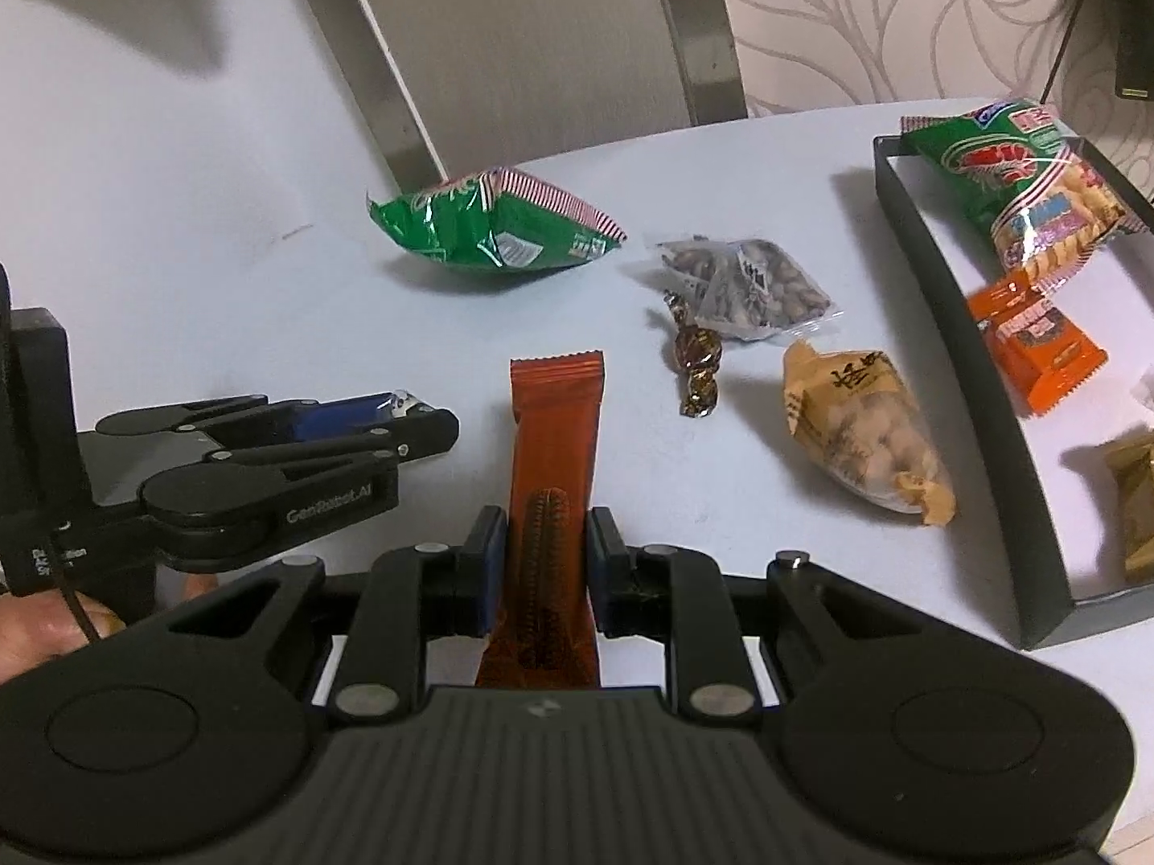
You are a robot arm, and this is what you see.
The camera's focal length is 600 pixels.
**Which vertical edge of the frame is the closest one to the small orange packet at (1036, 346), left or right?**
right

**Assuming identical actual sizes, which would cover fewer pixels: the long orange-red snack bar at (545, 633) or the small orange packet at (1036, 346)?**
the small orange packet

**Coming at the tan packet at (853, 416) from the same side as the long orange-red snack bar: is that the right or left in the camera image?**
left

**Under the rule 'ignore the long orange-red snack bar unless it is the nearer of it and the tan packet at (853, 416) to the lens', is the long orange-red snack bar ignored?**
no

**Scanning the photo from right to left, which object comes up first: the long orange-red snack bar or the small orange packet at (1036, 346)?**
the small orange packet

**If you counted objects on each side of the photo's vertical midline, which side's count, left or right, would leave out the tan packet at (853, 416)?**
left

